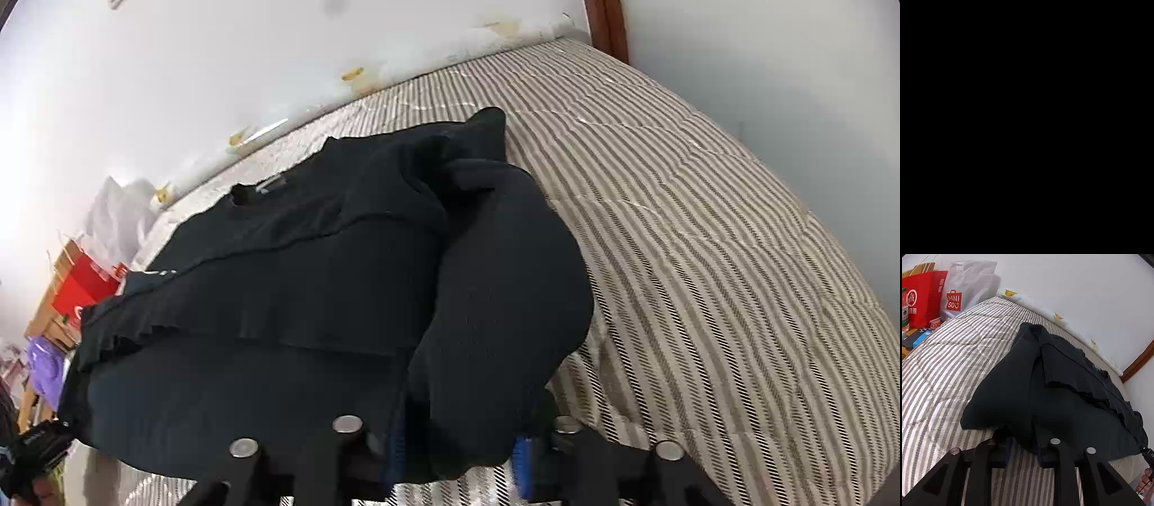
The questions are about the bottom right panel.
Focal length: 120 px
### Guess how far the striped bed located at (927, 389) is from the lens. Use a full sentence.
From the viewpoint of this photo, the striped bed located at (927, 389) is 9.6cm away.

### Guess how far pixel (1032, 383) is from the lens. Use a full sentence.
From the viewpoint of this photo, pixel (1032, 383) is 14.4cm away.

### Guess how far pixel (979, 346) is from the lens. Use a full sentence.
From the viewpoint of this photo, pixel (979, 346) is 17.7cm away.

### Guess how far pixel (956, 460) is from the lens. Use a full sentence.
From the viewpoint of this photo, pixel (956, 460) is 5.1cm away.

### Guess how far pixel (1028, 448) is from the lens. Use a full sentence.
From the viewpoint of this photo, pixel (1028, 448) is 10.3cm away.

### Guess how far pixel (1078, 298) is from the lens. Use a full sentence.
From the viewpoint of this photo, pixel (1078, 298) is 41.8cm away.

